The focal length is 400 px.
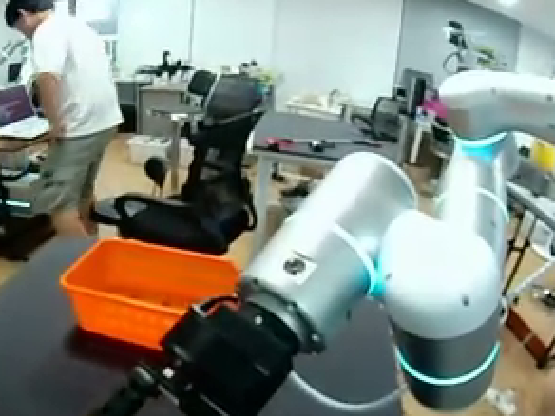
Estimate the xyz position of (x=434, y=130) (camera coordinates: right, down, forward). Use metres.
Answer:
(1.816, -0.946, 4.372)

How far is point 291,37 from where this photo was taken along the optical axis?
15.880ft

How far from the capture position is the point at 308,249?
0.319 m

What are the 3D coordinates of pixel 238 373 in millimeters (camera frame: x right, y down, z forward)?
(-23, 104, 239)

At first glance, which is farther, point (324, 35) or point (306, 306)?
point (324, 35)

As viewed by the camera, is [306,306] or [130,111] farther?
[130,111]

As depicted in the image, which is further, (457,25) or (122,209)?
(457,25)

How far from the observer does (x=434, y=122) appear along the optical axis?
4.593 metres

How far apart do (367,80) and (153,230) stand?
4334mm

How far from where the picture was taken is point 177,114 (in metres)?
2.360

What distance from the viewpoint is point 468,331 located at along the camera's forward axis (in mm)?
265

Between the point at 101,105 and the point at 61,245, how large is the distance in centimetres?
109.3

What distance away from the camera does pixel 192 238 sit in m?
1.395

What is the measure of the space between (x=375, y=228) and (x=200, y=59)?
517.0 cm

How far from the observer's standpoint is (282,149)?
5.933 feet

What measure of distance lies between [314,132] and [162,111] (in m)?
0.925

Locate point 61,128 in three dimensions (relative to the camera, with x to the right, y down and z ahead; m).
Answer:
(-0.891, -0.379, 1.534)

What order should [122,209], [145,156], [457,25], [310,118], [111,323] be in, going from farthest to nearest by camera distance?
[145,156] → [310,118] → [457,25] → [122,209] → [111,323]

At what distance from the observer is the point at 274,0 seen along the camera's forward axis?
4669mm

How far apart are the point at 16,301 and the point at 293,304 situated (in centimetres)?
52.1

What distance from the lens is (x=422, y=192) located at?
4.363 meters

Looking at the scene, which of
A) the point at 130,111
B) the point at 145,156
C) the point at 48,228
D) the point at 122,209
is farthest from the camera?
the point at 130,111

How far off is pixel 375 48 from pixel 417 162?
1.532 metres
